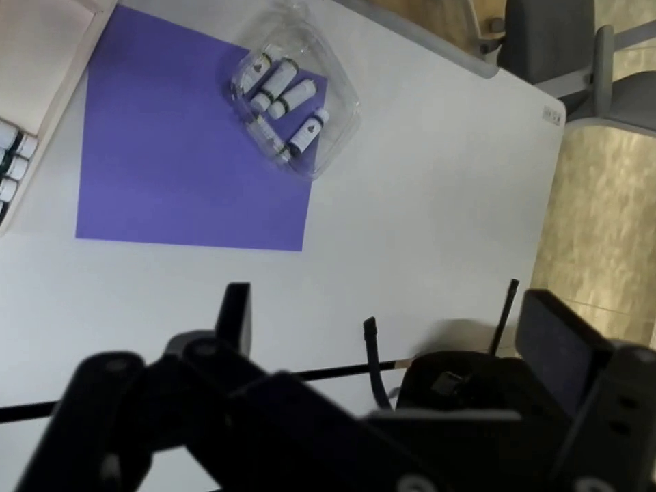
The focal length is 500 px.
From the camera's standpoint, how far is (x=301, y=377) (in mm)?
803

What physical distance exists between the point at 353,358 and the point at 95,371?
0.799m

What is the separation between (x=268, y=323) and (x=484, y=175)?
1.886 feet

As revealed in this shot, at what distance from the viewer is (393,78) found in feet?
2.710

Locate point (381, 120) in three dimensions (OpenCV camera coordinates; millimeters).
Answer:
(86, -204, 825)

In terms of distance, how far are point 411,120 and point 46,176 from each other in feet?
1.932

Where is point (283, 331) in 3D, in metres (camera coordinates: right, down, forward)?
(-0.069, 0.130, 0.759)

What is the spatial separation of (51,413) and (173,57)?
1.415ft

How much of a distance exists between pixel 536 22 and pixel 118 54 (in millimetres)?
1522

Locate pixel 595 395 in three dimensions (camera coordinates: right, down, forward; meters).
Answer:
(0.050, 0.028, 0.098)

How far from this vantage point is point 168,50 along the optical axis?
57.0cm

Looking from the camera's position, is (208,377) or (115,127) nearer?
(208,377)

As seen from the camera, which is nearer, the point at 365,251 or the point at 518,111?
the point at 365,251

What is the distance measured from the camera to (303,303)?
2.551ft

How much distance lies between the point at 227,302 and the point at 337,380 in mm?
751

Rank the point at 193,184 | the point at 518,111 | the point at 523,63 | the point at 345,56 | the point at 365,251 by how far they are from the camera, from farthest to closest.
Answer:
the point at 523,63 → the point at 518,111 → the point at 365,251 → the point at 345,56 → the point at 193,184

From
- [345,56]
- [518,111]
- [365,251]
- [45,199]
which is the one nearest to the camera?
[45,199]

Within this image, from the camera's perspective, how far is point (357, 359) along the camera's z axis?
0.883 meters

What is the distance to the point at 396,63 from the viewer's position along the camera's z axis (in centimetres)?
82.5

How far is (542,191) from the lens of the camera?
122.9cm

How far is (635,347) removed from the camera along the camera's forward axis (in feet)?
0.407

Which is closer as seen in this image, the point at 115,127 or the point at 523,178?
the point at 115,127

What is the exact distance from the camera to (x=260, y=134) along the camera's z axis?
2.139 feet
